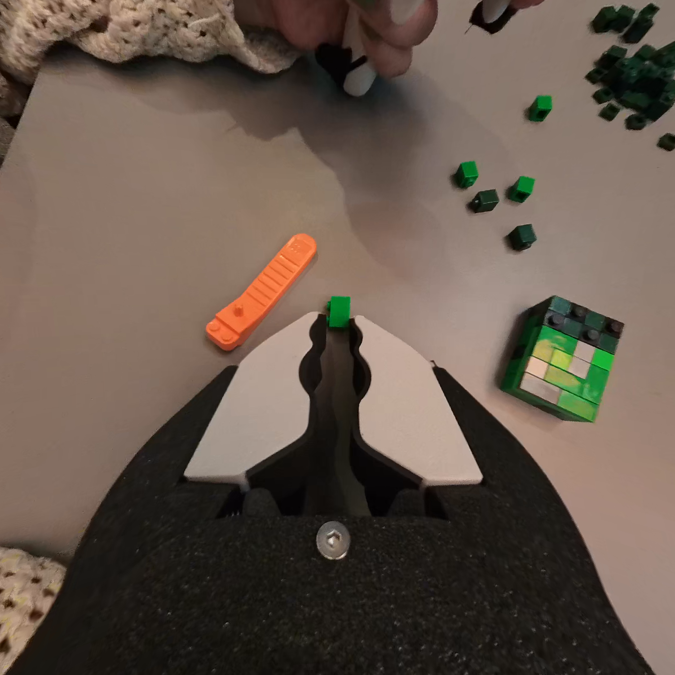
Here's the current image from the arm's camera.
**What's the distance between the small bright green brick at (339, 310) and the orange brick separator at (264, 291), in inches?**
About 1.6 inches.

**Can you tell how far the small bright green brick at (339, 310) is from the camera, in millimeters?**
It's roughly 144 millimeters from the lens.

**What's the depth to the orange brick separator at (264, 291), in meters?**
About 0.149 meters from the camera.

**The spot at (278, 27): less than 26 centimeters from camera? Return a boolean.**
True

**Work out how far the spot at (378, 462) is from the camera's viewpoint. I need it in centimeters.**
About 6.7 centimeters from the camera.

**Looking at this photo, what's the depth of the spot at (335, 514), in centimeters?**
Estimated at 13.1 centimeters.

